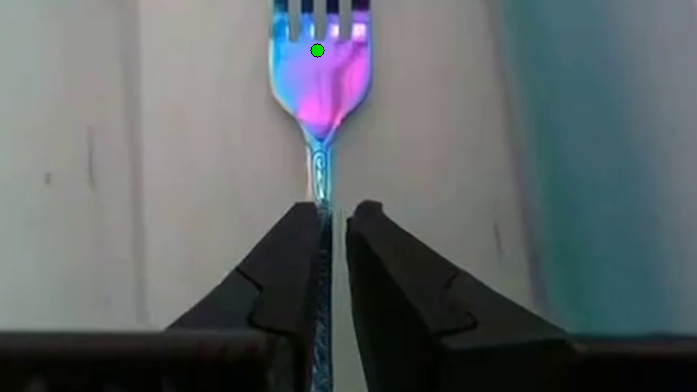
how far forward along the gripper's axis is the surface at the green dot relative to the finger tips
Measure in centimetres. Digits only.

2.9

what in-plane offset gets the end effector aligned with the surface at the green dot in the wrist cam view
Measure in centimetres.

left 0.1, up 3.0

